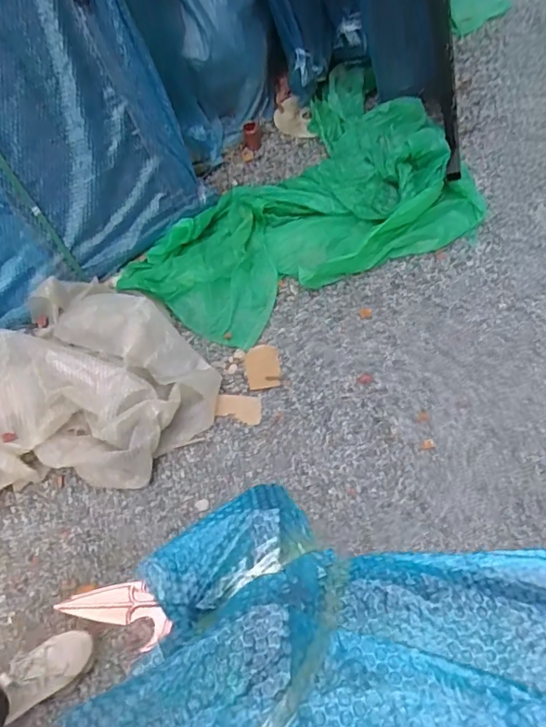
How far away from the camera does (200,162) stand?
1.859 meters

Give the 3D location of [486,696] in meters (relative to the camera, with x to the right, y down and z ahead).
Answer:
(0.164, 0.257, 0.412)

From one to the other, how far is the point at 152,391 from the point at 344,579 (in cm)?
80.7

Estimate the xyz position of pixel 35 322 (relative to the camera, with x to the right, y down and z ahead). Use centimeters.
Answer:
(-62.2, -10.8, 140.5)

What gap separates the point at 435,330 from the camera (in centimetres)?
150.0

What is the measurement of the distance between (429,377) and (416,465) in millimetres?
252

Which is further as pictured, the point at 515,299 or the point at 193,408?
the point at 515,299

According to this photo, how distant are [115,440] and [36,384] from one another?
0.801 feet

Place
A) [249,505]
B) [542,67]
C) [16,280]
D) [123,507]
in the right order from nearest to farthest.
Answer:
1. [249,505]
2. [123,507]
3. [16,280]
4. [542,67]

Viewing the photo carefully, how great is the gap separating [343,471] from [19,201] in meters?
1.030

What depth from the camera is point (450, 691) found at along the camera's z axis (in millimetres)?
420

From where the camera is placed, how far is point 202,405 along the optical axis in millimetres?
1330

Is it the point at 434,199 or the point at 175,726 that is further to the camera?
the point at 434,199

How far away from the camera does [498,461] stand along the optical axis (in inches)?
50.30

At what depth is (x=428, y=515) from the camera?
122.0 cm

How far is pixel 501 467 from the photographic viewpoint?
4.150 feet

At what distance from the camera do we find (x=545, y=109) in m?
2.061

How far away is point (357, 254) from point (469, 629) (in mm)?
1216

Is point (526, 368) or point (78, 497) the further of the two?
point (526, 368)

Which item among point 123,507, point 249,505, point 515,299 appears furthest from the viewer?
point 515,299

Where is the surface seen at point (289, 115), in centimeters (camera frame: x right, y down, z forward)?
(6.1, -94.0, 202.8)

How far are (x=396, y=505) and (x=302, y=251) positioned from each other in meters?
0.783

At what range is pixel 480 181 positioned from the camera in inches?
71.72
